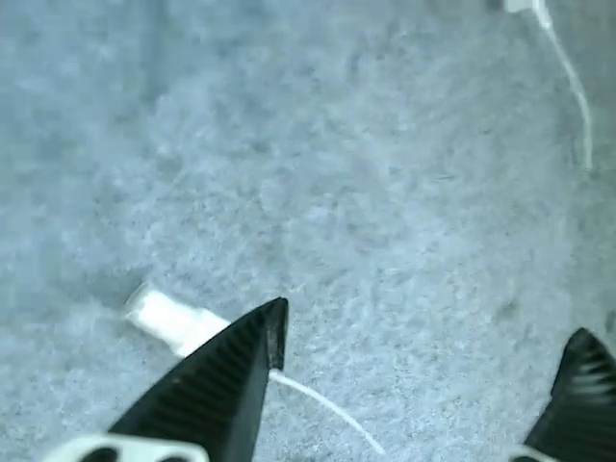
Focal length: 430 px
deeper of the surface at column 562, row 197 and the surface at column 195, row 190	The surface at column 562, row 197.
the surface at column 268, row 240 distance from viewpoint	19.4 cm.
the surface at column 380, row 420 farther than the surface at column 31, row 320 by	9.6 cm.
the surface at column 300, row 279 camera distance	20.8 cm.
